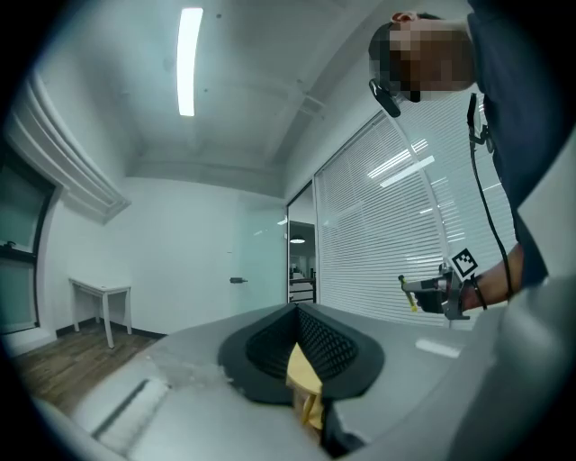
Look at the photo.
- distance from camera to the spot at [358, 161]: 107 centimetres
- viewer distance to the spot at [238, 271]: 184 centimetres
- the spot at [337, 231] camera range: 126 centimetres
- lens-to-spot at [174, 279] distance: 146 centimetres
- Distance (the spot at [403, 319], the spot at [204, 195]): 270 centimetres
